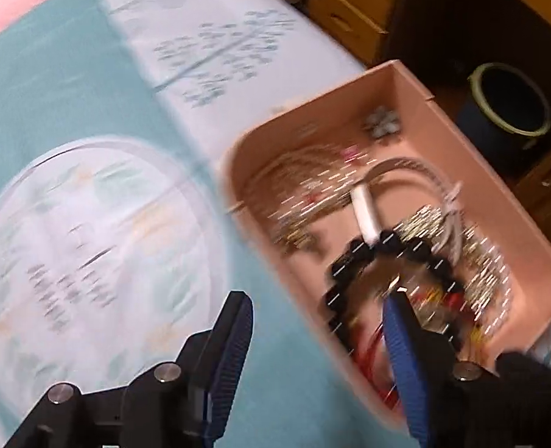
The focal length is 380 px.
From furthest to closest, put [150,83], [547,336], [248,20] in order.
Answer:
[248,20] → [150,83] → [547,336]

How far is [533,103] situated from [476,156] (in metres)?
0.915

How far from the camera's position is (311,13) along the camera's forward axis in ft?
3.512

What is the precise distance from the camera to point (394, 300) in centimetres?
11.2

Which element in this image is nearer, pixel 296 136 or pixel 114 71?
pixel 296 136

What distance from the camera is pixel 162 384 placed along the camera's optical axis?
78 mm

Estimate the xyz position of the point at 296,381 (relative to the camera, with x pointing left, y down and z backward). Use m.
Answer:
(-0.010, 0.086, -0.193)

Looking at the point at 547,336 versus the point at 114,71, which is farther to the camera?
the point at 114,71

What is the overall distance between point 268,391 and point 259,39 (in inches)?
10.12

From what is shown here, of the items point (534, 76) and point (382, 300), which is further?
point (534, 76)

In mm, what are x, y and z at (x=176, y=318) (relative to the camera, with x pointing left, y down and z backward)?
(58, 54, -206)

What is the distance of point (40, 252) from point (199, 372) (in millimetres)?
199

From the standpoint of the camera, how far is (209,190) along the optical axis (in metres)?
0.233

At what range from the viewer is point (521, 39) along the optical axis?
0.811 meters

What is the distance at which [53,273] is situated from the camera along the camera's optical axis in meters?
0.216

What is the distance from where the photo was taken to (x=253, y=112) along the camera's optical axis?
0.254 metres

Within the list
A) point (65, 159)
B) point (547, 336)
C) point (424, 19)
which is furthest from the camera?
point (424, 19)

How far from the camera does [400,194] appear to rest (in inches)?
9.00

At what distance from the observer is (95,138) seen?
0.818 feet

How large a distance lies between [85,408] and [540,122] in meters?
1.087

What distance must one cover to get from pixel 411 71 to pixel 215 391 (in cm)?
118.9

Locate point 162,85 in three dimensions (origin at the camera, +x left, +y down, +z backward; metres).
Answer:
(0.089, -0.104, -0.264)
